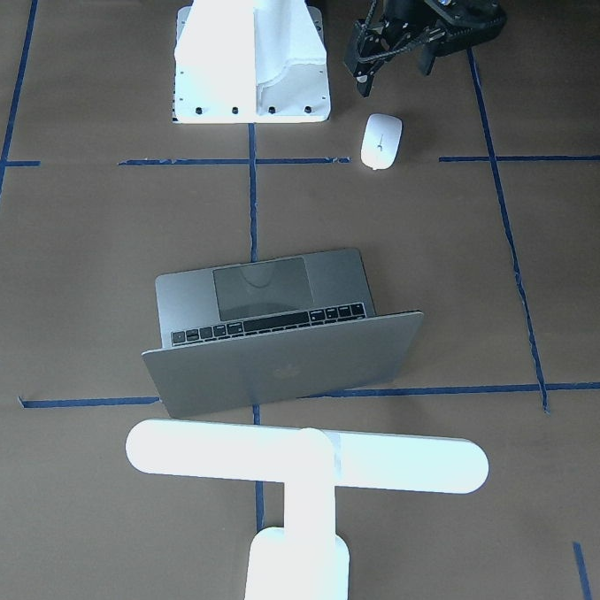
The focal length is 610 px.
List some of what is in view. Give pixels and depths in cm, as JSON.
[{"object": "white desk lamp", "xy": [296, 572], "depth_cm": 42.3}]
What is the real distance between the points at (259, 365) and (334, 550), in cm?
29.9
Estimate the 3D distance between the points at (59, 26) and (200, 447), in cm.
96.3
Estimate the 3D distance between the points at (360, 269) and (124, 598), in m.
0.54
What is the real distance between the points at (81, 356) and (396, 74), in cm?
72.0
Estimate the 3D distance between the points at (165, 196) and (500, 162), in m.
0.55
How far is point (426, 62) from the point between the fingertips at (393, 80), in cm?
4.7
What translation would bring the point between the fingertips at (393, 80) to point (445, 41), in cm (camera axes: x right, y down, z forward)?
2.4, 3.2, -17.6
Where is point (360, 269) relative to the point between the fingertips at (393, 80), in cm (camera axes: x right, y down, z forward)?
-2.7, 22.8, 14.0
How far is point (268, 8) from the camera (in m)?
0.91
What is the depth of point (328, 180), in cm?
98.8
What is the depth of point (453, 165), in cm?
101.5
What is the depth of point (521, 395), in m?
0.85
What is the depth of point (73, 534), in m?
0.75
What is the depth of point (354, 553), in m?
0.75
